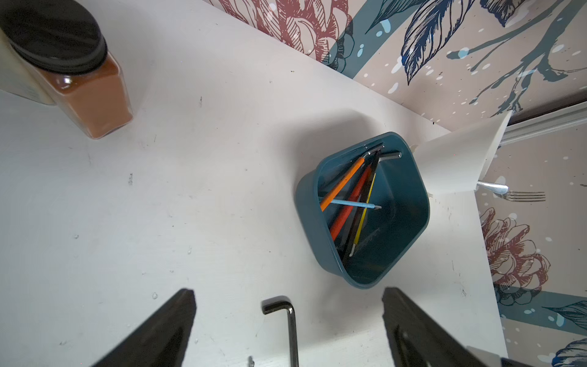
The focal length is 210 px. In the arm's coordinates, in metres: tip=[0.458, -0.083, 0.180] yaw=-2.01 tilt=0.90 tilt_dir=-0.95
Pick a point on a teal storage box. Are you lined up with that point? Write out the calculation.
Teal storage box: pixel (396, 224)
Going straight down, the gripper lands at: (213, 266)
Error right in the image ≈ 0.318 m
Error up in the image ≈ 0.053 m
Image right, in the arm's axes = (cos(yaw), sin(yaw)) = (cos(-2.01), sin(-2.01)) = (-0.425, -0.905)
Image up, in the arm's axes = (-sin(yaw), cos(yaw)) = (0.905, -0.425)
Move = error right * image right + error up * image up = 0.318 * (-0.425, -0.905) + 0.053 * (0.905, -0.425) = (-0.087, -0.310) m
New position = tip + move = (0.458, -0.083) + (-0.087, -0.310) = (0.371, -0.393) m
Distance to move = sqrt((-0.087)^2 + (-0.310)^2) = 0.322 m
Lined up (within 0.02 m)? 0.322 >= 0.02, so no
